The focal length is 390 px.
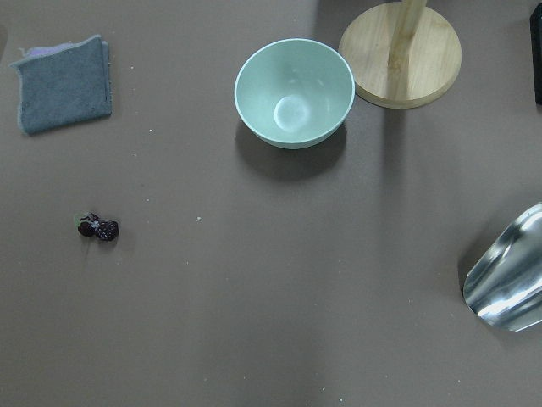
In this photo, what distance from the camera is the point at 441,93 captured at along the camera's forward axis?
1.556ft

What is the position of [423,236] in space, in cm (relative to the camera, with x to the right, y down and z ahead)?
(16.6, 3.7, 43.1)

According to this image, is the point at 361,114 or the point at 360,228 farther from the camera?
the point at 361,114

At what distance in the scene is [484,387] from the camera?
0.383 metres

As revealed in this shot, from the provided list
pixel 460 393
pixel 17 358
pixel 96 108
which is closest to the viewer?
pixel 460 393

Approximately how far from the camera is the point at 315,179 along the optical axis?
46.3cm

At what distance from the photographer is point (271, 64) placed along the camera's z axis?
0.468m

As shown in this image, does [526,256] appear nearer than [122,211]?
Yes

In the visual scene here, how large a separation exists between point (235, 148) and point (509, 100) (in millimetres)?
334

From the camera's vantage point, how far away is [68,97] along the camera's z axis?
20.50 inches

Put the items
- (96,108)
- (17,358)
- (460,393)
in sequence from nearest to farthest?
(460,393) → (17,358) → (96,108)

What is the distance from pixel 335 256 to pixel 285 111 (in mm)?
186

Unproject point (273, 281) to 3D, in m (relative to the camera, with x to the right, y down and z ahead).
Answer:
(0.002, 0.088, 0.434)

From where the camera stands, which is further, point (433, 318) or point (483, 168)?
point (483, 168)

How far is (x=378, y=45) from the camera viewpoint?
493 mm

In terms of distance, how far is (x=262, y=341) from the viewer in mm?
417

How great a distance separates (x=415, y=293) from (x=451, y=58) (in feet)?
0.944

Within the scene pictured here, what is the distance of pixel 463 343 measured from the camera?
0.396 metres

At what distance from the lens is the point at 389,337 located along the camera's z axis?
40.5 cm

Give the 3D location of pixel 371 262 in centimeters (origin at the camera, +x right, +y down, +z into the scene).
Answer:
(10.9, 6.6, 42.9)

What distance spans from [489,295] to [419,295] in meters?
0.065

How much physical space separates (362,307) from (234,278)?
14.3 cm

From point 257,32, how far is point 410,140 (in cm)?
25.0
